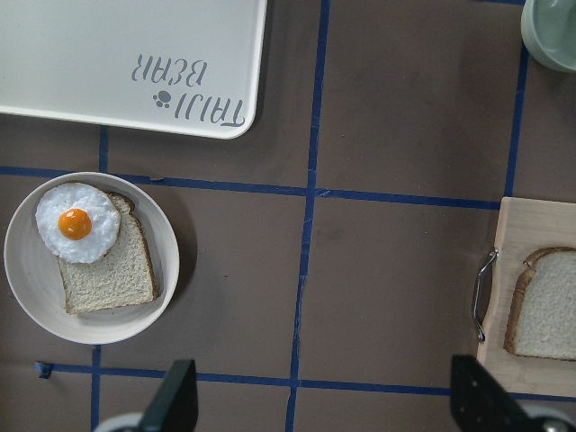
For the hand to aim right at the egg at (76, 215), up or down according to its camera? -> up
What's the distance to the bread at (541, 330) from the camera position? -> approx. 19.4 inches
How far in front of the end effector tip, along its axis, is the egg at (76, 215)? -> approx. 11.8 inches
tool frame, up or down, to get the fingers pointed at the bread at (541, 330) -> down
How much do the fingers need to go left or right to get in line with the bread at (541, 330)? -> right 11.2 inches
